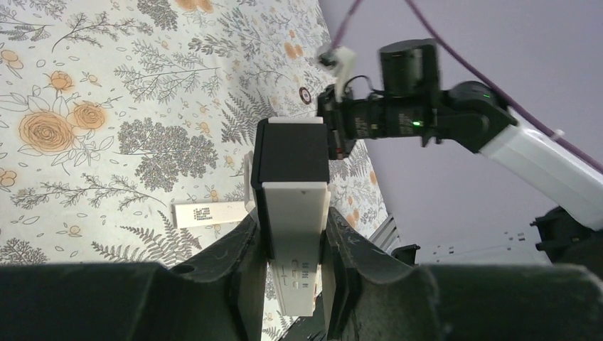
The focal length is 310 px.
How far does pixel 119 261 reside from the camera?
29.9 cm

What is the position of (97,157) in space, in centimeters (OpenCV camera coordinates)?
(-20.7, -1.7, 30.6)

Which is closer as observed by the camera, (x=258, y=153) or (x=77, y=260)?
(x=258, y=153)

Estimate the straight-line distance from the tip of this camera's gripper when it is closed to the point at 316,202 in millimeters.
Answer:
57

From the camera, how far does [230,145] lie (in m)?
0.456

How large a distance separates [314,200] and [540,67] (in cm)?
80.0

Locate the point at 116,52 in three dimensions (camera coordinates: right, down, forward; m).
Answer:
(-0.214, -0.140, 0.348)

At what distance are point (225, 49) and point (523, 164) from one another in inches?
18.04

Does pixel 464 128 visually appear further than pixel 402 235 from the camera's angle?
No

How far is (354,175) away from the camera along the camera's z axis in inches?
30.57

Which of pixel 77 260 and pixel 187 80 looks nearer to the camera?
pixel 77 260

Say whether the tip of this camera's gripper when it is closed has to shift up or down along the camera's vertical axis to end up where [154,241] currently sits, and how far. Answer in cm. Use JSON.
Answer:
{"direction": "down", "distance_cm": 5.6}

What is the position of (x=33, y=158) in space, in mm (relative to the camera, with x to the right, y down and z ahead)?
(-235, -13, 264)

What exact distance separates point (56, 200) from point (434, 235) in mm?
851

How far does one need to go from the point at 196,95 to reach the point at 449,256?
1.558 ft

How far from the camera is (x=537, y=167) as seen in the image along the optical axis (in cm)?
36.7

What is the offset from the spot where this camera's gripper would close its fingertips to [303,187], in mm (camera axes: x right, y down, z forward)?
(2, -15, -61)

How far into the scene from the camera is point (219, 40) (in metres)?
0.493

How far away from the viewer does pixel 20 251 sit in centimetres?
24.3

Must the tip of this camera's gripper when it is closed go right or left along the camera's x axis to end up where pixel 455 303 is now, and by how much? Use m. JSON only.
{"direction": "right", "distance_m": 0.018}

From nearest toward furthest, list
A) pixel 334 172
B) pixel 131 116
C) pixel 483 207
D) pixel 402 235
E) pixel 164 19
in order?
pixel 131 116, pixel 164 19, pixel 334 172, pixel 483 207, pixel 402 235

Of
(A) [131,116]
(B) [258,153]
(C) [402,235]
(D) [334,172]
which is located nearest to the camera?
(B) [258,153]

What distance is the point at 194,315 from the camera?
48 millimetres

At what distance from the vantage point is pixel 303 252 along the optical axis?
0.120 meters

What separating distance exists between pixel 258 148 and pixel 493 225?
0.858 metres

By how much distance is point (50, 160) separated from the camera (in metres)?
0.273

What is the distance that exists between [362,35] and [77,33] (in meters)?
0.705
